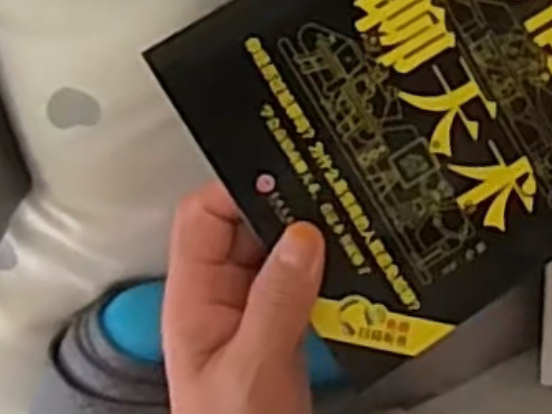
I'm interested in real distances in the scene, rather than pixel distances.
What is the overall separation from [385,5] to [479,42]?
3.8 centimetres

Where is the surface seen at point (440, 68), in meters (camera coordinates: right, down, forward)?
(0.060, -0.051, 0.353)

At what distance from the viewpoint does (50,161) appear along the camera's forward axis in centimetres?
45.6

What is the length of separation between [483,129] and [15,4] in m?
0.187

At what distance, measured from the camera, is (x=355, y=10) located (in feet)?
1.136

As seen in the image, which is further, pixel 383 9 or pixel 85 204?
pixel 85 204

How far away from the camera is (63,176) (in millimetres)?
458

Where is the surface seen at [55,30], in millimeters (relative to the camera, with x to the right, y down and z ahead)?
(-85, -70, 404)

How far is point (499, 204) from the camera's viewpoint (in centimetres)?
36.3

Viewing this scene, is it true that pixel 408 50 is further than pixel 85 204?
No

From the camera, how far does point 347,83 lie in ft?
1.149

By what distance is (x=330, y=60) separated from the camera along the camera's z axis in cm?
34.9

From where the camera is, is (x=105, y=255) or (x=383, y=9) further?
(x=105, y=255)

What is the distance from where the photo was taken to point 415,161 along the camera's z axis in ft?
1.177

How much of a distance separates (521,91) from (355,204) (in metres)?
0.075

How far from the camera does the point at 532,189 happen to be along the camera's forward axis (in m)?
0.362

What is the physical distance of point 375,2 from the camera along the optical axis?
347mm

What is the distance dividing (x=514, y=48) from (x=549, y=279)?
0.195m

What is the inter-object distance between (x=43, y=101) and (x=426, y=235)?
0.175 meters

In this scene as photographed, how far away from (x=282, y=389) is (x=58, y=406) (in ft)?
0.551

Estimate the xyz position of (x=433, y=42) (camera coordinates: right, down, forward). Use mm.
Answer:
(57, -60, 351)
